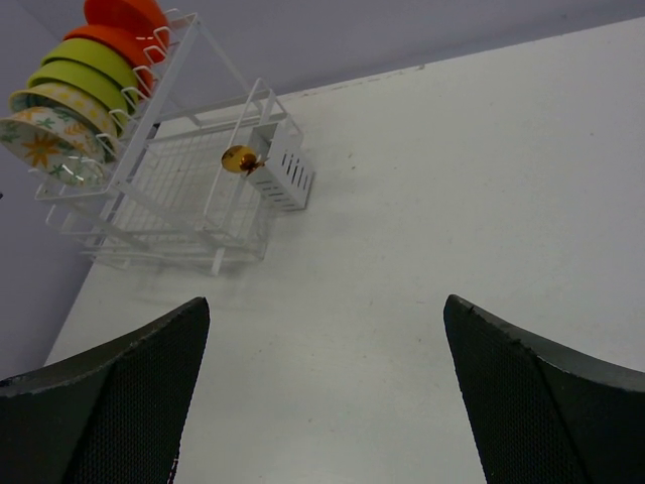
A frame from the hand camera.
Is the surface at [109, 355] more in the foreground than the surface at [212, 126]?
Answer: yes
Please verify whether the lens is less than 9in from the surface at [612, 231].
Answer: no
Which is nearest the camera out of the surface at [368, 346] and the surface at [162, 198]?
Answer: surface at [368, 346]
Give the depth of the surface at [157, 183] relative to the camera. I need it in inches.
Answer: 33.7
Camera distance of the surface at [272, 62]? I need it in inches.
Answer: 29.9
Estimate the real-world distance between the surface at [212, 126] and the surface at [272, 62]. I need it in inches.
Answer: 6.7
